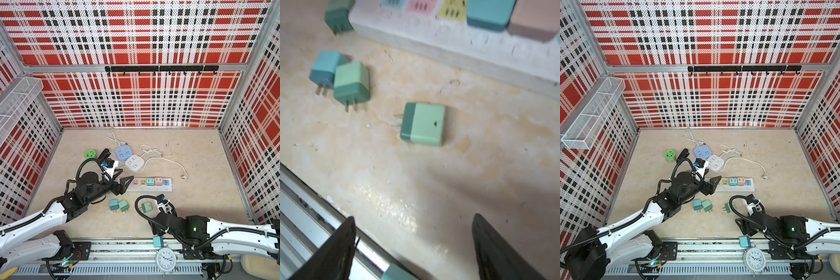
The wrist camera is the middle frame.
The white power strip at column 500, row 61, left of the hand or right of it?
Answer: Right!
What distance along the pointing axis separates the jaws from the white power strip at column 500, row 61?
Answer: Approx. 4.3 inches.
